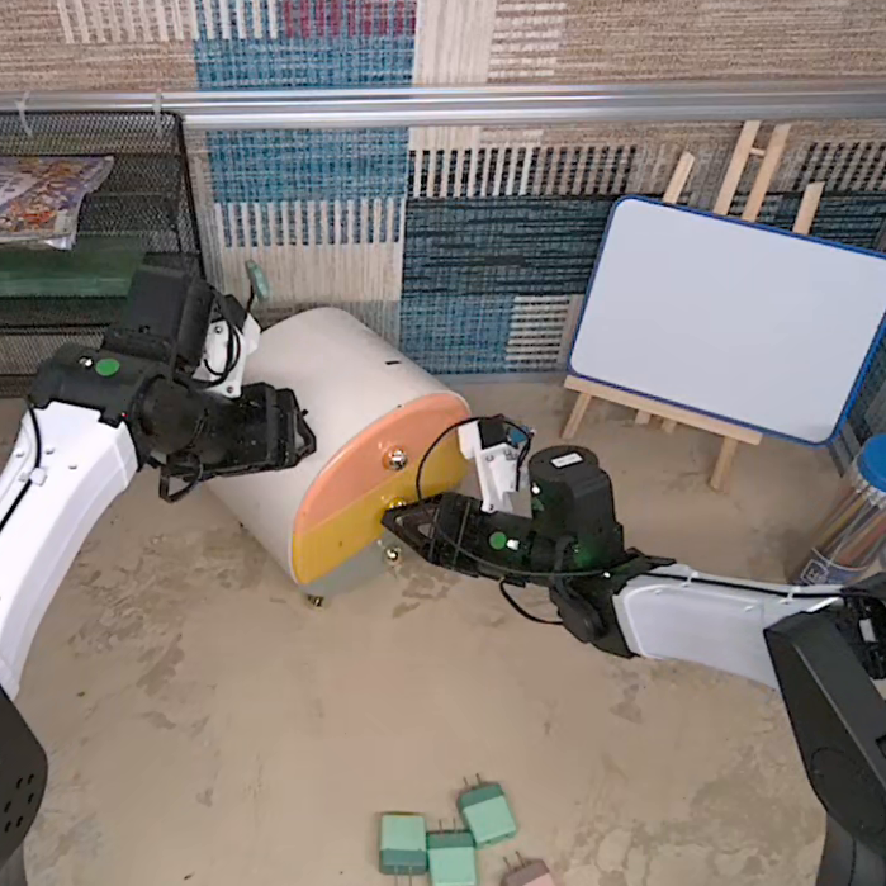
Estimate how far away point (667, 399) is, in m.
1.086
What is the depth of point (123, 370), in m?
0.607
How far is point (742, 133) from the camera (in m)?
0.985
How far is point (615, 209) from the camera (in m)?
1.049
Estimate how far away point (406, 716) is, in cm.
94.9
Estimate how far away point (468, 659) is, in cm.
98.8
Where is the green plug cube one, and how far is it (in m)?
(489, 818), 0.865 m
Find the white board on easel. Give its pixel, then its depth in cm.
(772, 332), 98.9 cm
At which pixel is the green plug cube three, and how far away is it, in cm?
(451, 852), 84.6 cm
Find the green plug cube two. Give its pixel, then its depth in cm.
(403, 848), 84.3 cm
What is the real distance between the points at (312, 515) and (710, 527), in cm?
52.4
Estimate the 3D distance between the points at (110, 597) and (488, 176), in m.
0.614
